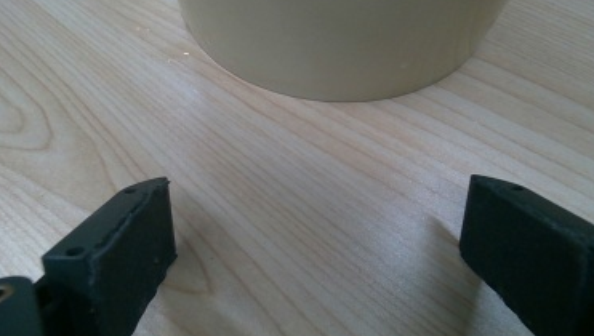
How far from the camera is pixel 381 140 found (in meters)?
0.119

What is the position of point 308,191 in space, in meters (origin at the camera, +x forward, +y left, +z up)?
(0.109, -0.003, -0.007)

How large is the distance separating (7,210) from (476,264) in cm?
13.5

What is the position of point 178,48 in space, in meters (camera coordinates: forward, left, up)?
(0.137, 0.047, 0.048)

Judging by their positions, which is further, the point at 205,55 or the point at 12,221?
the point at 205,55

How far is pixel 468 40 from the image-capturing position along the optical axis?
0.390 ft

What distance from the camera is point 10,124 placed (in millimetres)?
118

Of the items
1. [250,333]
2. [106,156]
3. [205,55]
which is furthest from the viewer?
[205,55]

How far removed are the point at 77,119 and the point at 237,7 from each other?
0.070 m

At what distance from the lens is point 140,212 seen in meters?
0.071

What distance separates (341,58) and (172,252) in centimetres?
7.6

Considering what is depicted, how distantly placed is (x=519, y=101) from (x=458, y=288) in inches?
2.98

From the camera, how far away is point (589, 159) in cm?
11.8

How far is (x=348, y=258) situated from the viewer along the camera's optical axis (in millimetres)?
100

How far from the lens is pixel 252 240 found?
0.101 m

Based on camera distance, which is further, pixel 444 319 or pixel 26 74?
pixel 26 74

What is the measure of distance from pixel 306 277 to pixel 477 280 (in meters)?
0.048

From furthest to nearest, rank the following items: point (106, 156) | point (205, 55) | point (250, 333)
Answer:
point (205, 55)
point (106, 156)
point (250, 333)

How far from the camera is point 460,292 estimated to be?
0.096 m

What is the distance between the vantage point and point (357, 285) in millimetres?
96

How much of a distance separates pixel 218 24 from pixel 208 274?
79 mm

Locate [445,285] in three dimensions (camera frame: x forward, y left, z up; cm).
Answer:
(9.7, -4.1, -3.2)

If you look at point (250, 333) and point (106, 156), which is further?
point (106, 156)
